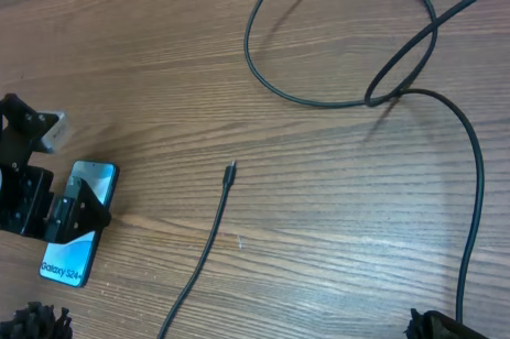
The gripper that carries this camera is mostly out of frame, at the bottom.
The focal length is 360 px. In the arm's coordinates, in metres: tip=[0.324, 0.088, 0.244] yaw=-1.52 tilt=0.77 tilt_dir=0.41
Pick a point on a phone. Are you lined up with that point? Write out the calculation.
Phone: pixel (67, 259)
Spot straight below the gripper: (336, 309)
Gap right in the picture ≈ -0.317 m
Gap up in the picture ≈ 0.055 m
Picture right, in the arm's axes = (cos(yaw), sin(yaw)) = (cos(-1.52), sin(-1.52)) = (0.051, -0.999)
Picture up, in the arm's axes = (-sin(yaw), cos(yaw)) = (0.999, 0.051)
Move = gap right × picture right + gap up × picture up = -0.317 × (0.051, -0.999) + 0.055 × (0.999, 0.051) = (0.039, 0.319) m
New position = tip + move = (0.324, 0.088) + (0.039, 0.319) = (0.363, 0.407) m
Length of the move = √(0.039² + 0.319²) = 0.321 m
Lined up (within 0.02 m)? 0.321 ≥ 0.02, so no
